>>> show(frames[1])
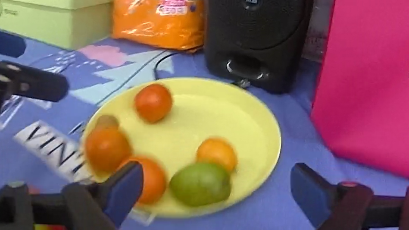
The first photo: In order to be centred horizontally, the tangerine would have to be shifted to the right.
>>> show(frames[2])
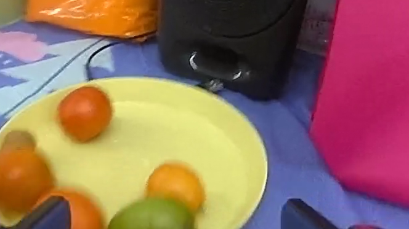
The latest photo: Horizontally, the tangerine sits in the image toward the left.
